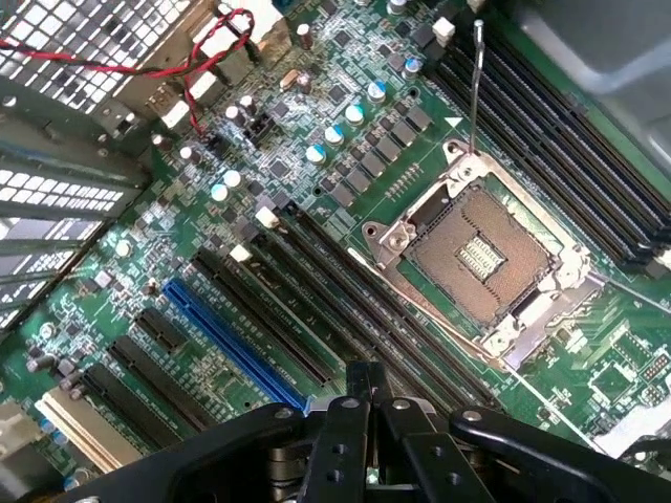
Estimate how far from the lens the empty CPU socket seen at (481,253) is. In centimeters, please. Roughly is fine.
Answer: Roughly 20 centimeters.
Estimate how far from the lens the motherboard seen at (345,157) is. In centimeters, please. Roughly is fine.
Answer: Roughly 20 centimeters.
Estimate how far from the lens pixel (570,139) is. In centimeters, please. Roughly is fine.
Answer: Roughly 19 centimeters.
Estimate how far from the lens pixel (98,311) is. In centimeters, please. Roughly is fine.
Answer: Roughly 21 centimeters.
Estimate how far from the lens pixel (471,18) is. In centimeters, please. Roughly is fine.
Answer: Roughly 18 centimeters.
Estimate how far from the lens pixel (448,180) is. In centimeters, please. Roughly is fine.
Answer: Roughly 20 centimeters.
